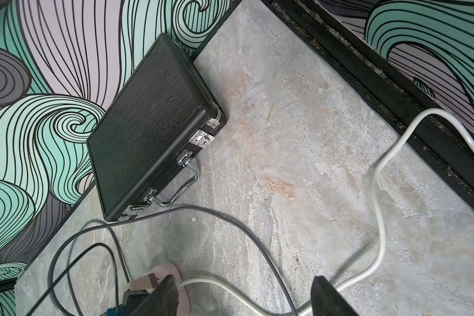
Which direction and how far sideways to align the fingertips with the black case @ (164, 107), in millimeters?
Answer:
Close to 138 millimeters to the left.
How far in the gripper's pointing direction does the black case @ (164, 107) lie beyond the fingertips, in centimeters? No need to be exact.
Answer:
Roughly 30 centimeters.
